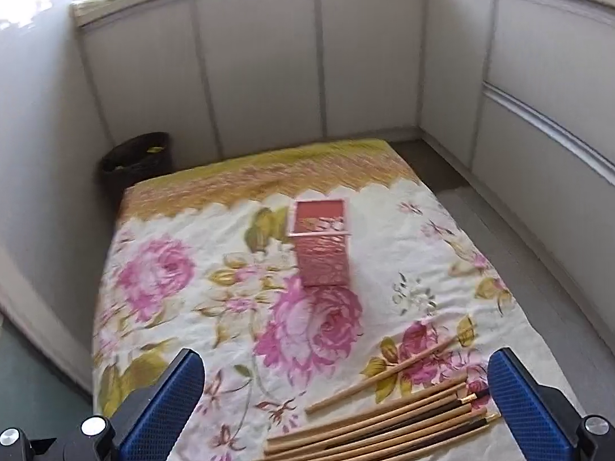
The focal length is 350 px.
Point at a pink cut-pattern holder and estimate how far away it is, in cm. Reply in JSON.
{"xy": [321, 243], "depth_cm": 44.1}
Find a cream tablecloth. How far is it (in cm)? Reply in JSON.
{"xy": [189, 339], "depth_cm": 43.1}
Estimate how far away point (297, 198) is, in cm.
64.6
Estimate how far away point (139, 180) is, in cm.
85.5
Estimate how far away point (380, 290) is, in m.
0.49
